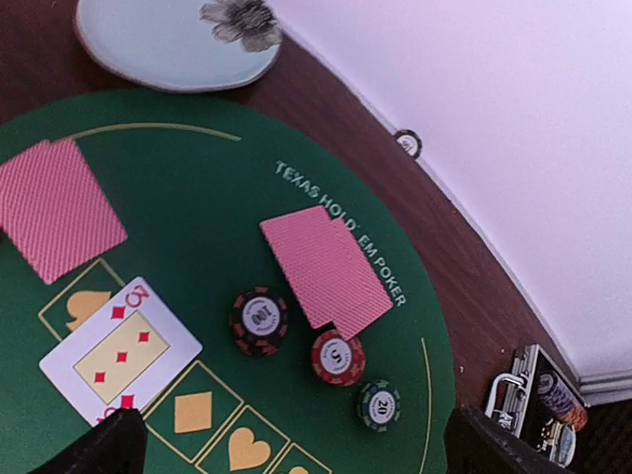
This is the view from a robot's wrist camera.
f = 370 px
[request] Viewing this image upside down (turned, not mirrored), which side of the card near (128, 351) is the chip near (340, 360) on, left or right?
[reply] Left
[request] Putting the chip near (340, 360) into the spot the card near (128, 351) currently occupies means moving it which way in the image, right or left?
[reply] Left
